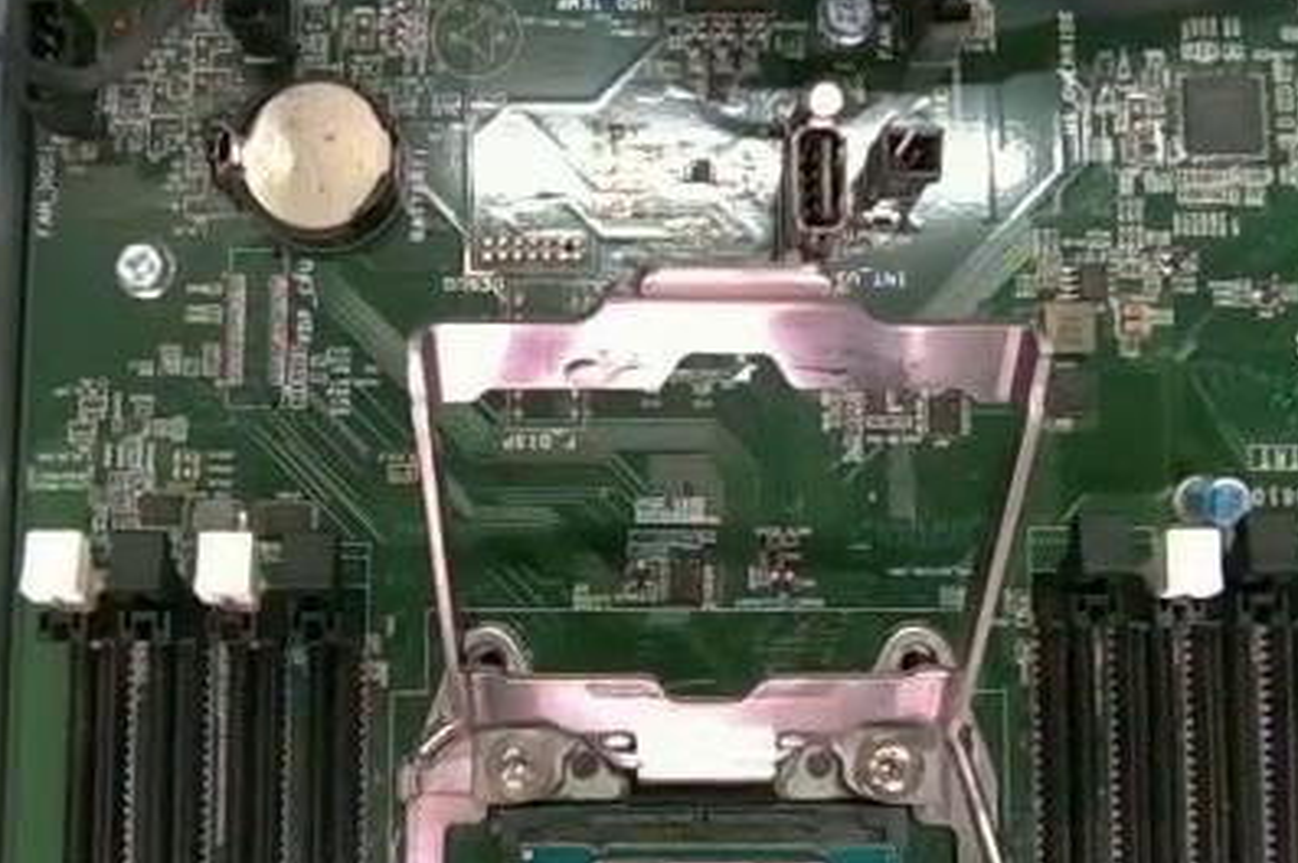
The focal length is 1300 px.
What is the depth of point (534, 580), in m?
0.170
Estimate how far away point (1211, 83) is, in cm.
17.7
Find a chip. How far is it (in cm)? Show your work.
Location: (1221, 102)
Endpoints: (1181, 116), (1266, 116)
Size in the image = 1266 - 1181 = 85 px
Physical size ~ 1.2 cm
Distance = focal length * physical size / size in the image = 1300 * 1.2 / 85 = 18.4 cm
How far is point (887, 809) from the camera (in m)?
0.162
